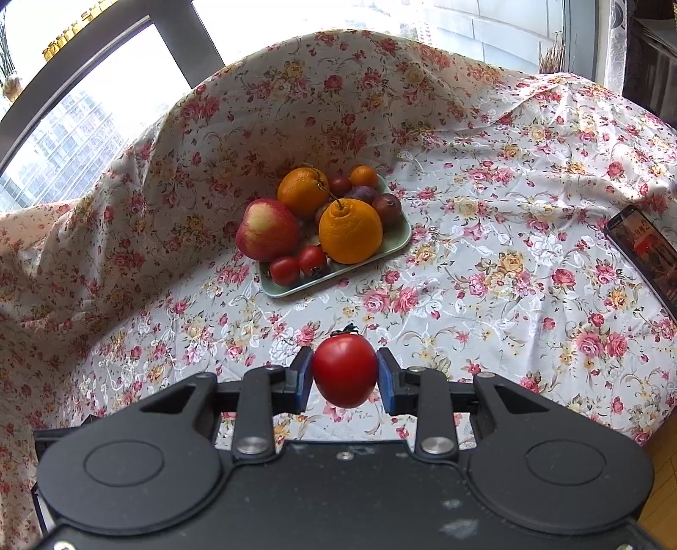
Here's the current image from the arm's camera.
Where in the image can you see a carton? No carton in this image
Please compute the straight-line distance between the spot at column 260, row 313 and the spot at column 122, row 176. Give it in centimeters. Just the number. 28.0
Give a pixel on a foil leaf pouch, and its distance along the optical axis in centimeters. Not in the image
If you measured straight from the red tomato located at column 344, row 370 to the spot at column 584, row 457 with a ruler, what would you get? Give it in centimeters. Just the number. 9.1
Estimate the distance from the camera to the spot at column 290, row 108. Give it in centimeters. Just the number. 35.2
